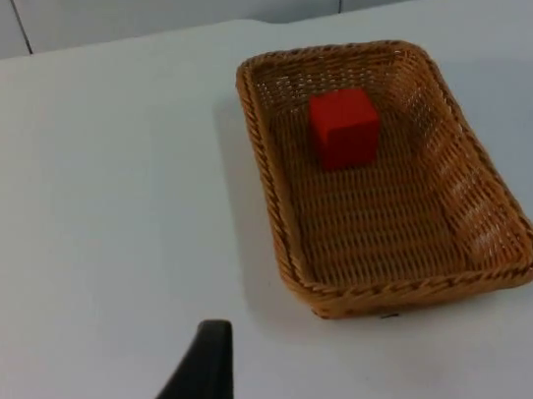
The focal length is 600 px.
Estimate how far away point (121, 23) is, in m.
0.720
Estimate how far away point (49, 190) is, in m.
0.567
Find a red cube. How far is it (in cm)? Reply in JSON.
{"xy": [342, 115], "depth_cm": 51.8}
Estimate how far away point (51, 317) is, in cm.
47.1
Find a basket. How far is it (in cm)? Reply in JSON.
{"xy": [417, 228], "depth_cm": 49.8}
